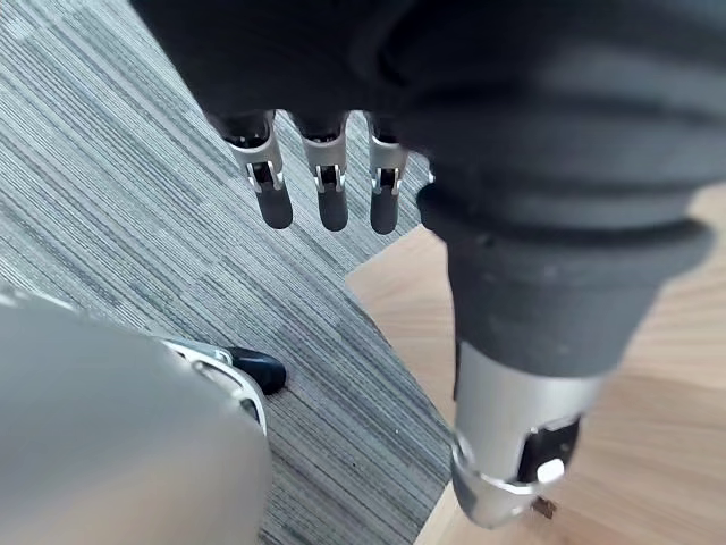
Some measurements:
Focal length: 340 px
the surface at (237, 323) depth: 22.9in.
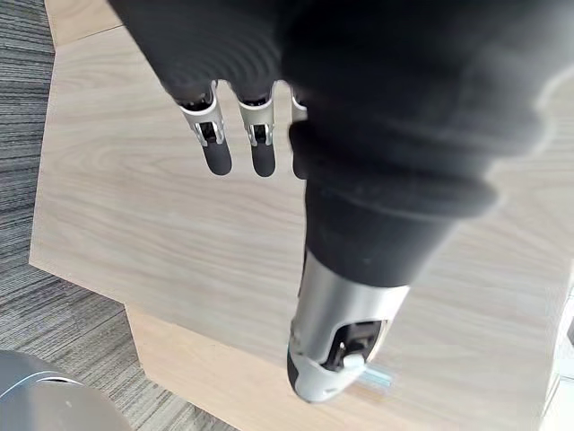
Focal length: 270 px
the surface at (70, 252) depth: 19.3in.
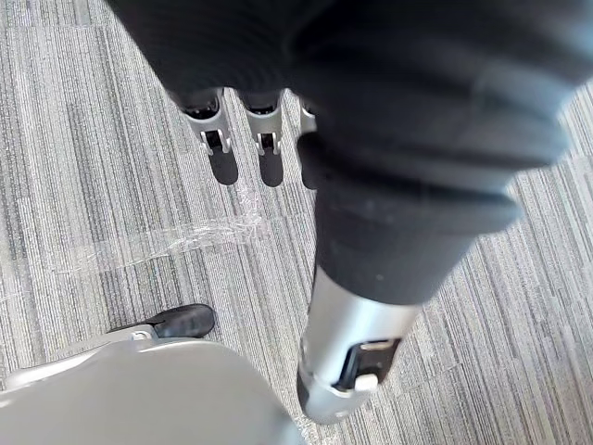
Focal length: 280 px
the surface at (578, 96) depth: 49.7in.
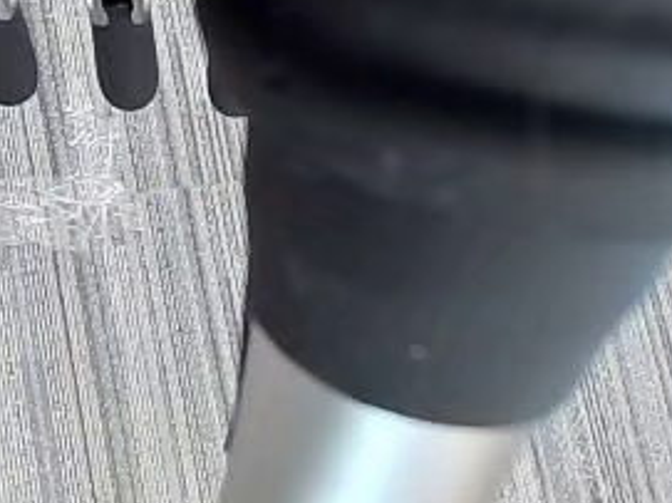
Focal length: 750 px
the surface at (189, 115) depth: 25.5in.
